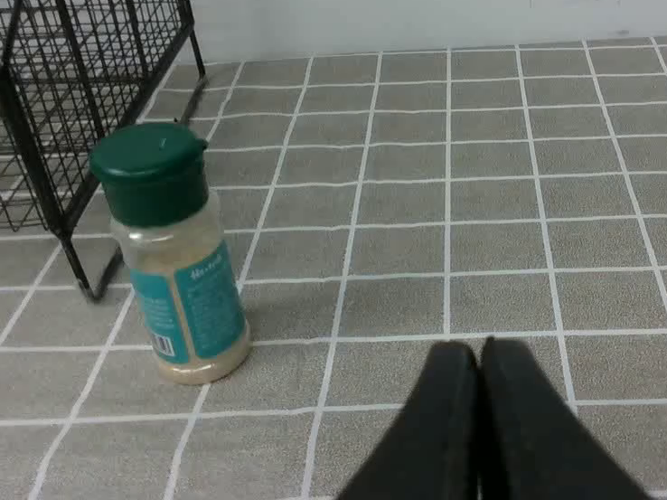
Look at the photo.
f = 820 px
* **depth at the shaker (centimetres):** 29.9
